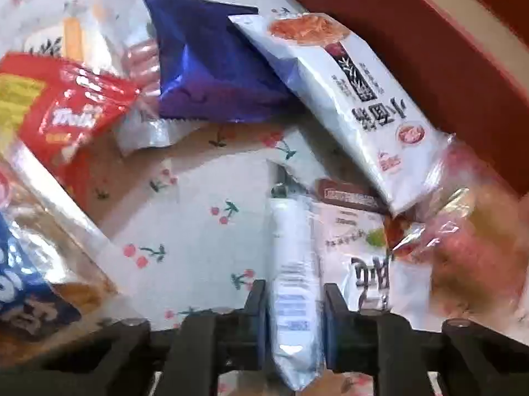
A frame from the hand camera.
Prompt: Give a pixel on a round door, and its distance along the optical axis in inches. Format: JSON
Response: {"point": null, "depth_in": null}

Prompt: What gripper opening do I need for the silver-white wafer packet located at (291, 256)? (Unit: inches) Format: JSON
Response: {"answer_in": 0.6}

